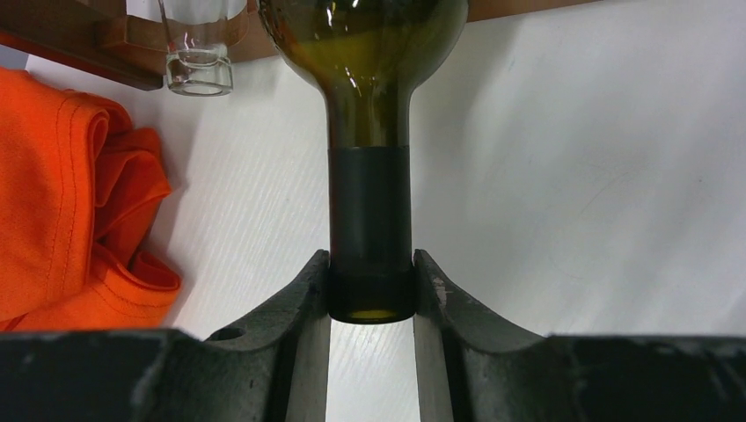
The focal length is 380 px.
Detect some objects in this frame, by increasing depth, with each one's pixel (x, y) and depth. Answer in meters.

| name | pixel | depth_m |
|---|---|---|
| clear glass | [198, 63] | 0.184 |
| orange cloth | [81, 188] | 0.184 |

